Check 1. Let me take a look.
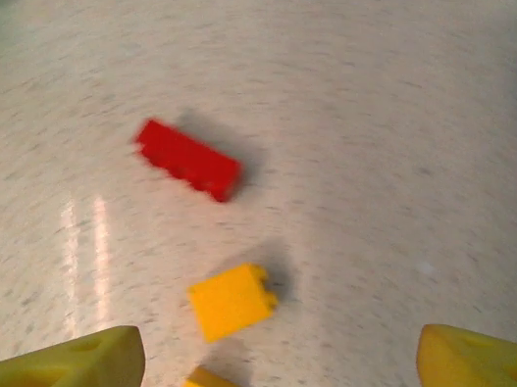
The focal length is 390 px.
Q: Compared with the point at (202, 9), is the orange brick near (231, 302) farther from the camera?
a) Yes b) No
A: b
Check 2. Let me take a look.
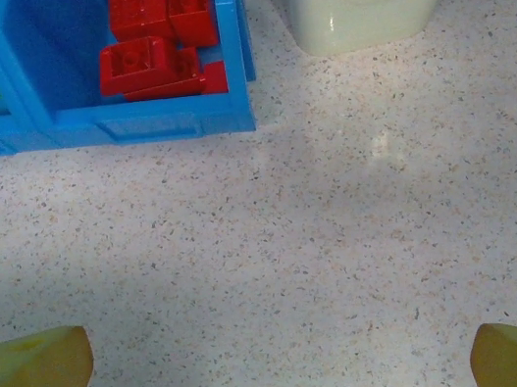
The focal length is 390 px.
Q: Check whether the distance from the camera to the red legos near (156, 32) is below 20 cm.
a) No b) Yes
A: a
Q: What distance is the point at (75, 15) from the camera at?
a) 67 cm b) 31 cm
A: b
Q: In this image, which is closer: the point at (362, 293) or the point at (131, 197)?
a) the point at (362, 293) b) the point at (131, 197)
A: a
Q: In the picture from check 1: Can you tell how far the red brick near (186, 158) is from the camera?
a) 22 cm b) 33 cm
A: a
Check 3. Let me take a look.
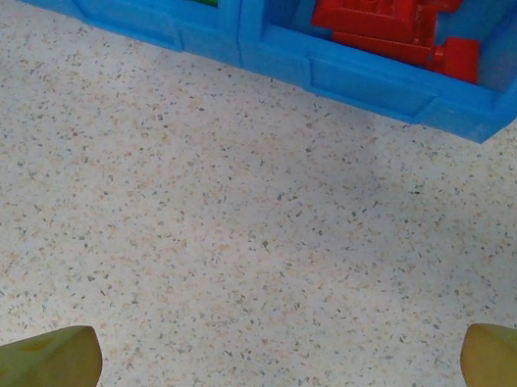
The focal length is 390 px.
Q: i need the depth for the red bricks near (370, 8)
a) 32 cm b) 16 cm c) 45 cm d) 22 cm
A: d
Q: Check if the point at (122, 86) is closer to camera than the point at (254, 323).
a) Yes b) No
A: b
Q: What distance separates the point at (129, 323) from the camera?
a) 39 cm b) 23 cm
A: b
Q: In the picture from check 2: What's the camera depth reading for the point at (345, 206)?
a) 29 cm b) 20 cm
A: a
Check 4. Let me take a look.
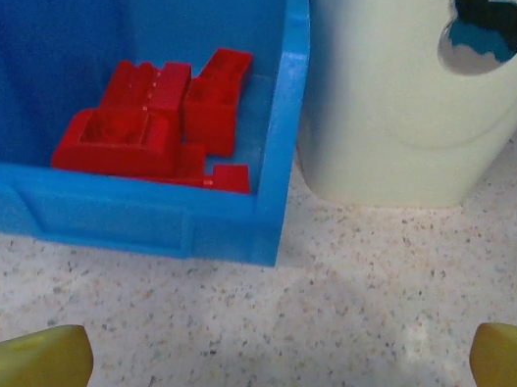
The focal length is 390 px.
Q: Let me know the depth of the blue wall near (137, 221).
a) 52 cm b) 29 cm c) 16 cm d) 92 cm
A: c
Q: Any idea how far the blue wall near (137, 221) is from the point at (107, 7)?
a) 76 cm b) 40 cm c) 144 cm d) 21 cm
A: d
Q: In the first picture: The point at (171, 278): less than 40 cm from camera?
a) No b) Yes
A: b
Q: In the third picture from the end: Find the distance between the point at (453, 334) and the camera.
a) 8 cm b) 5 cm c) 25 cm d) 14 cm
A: c
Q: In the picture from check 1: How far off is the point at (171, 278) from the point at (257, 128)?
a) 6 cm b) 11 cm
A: b
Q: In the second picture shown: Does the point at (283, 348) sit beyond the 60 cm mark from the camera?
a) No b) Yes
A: a
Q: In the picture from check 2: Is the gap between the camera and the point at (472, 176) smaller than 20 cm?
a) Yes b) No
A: b
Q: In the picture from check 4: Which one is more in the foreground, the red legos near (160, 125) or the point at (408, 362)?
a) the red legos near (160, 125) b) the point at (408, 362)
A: b
